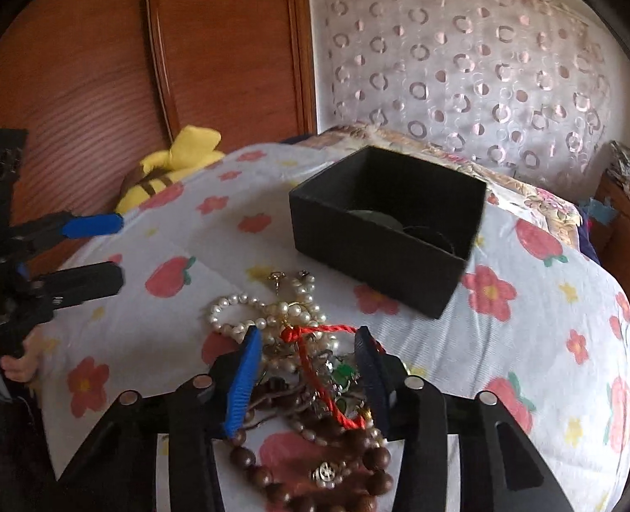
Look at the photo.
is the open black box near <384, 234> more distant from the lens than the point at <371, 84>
no
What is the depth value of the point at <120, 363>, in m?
0.137
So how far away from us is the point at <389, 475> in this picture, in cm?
8.4
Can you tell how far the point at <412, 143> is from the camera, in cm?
116.6
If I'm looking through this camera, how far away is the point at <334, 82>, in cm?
181.2
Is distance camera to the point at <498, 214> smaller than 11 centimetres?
no
